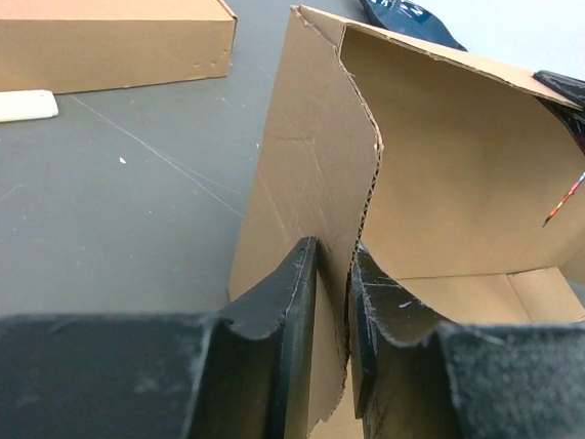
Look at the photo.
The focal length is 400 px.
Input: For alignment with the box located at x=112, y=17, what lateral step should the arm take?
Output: 0.171 meters left.
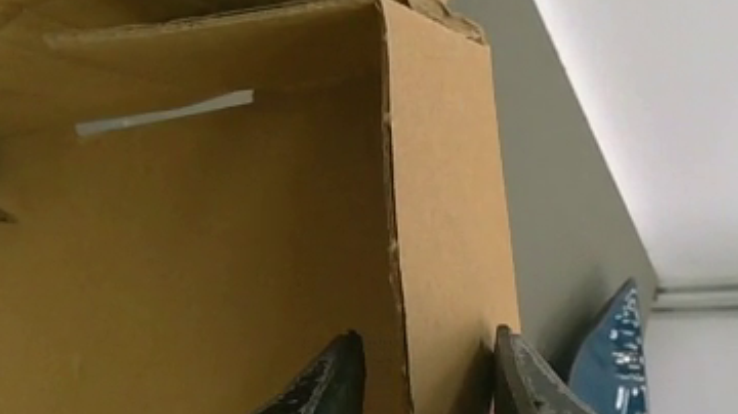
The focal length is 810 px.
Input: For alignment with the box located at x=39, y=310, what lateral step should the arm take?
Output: 0.104 meters left.
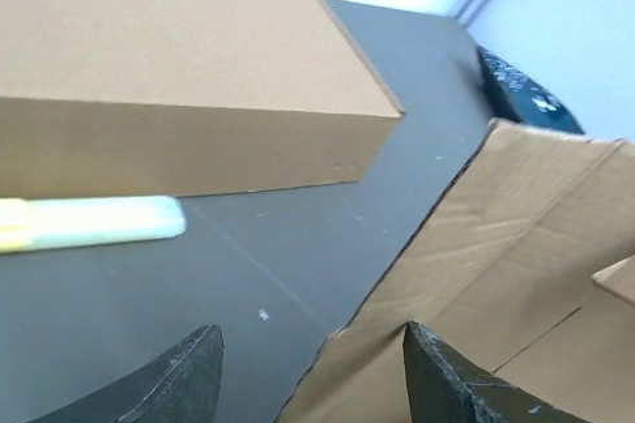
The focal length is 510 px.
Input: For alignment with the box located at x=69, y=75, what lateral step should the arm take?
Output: 0.100 meters left.
